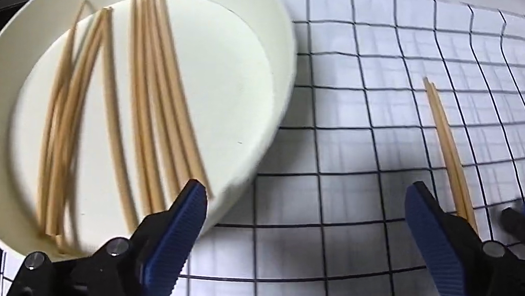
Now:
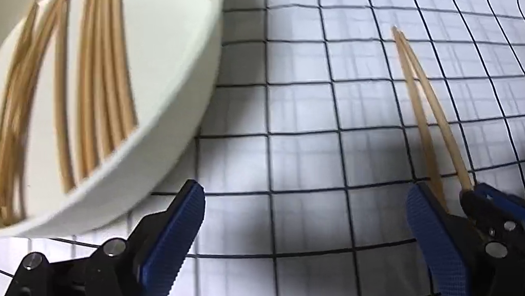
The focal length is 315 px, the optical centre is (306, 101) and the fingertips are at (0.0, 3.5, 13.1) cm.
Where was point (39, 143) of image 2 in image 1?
[91, 169]
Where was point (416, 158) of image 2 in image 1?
[442, 196]
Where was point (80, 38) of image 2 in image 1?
[130, 65]
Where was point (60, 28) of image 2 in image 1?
[106, 53]
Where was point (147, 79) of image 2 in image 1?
[205, 116]
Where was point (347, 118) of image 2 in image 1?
[385, 160]
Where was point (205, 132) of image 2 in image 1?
[262, 170]
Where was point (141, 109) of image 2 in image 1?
[203, 148]
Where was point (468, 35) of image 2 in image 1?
[484, 85]
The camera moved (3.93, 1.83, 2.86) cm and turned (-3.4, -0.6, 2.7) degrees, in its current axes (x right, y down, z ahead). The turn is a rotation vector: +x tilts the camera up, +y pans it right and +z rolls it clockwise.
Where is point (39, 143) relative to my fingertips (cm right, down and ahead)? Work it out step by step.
Match in image 1: (91, 169)
Lens distortion: too large to triangulate
Depth ≈ 16.6 cm
Right of the camera ≈ -19.3 cm
Down from the camera ≈ 3.0 cm
From the fingertips = (right, down, depth) - fingertips = (-19.3, 3.0, 16.6) - (0.0, 3.5, 13.1) = (-19.3, -0.5, 3.5) cm
If I closed now, would that point be between the fingertips? no
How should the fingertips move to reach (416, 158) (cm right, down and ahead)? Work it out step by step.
Match in image 1: (442, 196)
Lens distortion: too large to triangulate
Depth ≈ 20.4 cm
Right of the camera ≈ 7.6 cm
Down from the camera ≈ 3.9 cm
From the fingertips = (right, down, depth) - fingertips = (7.6, 3.9, 20.4) - (0.0, 3.5, 13.1) = (7.6, 0.4, 7.3) cm
If I closed now, would that point be between the fingertips? no
